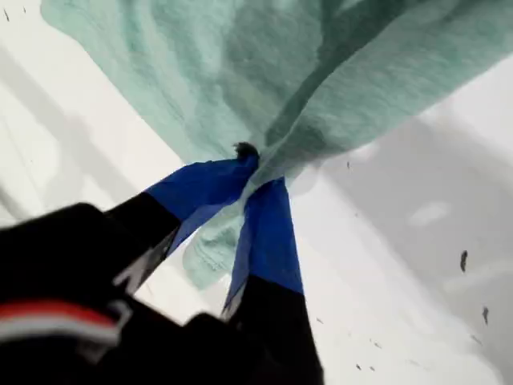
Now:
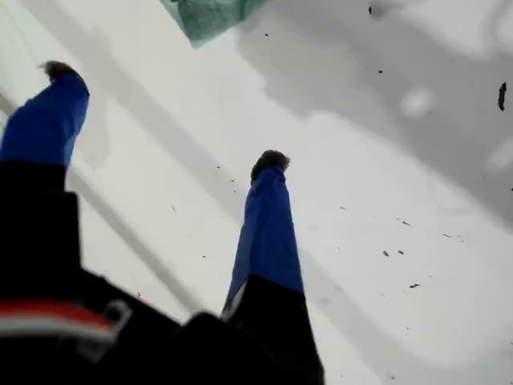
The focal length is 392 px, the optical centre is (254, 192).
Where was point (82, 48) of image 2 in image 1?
[64, 141]
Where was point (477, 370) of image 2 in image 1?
out of view
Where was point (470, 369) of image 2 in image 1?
out of view
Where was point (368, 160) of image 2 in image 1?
[335, 270]
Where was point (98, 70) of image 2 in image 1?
[79, 161]
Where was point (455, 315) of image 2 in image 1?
out of view
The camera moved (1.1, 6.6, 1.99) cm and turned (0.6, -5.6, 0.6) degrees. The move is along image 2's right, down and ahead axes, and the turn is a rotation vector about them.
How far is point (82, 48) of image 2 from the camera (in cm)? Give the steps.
Same point in image 1: (64, 141)
Lens distortion: small
Corrected for the turn = (64, 141) rotated by (-0.6, 5.6, -0.6) degrees = (109, 149)
Disparity in y = 149 - 48 = 101 px
Pixels from centre = 149 - 192 = -43 px
Depth = (focal length · move down - pixels from centre · move ahead) / disparity = (392 · 6.6 - (-43) · 1.99) / 101 = (2587.2 - (-85.57)) / 101 = 2672.77 / 101 = 26.5 cm
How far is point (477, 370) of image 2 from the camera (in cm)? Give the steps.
Same point in image 1: out of view, so can't triangulate
Depth ≈ 24.7 cm
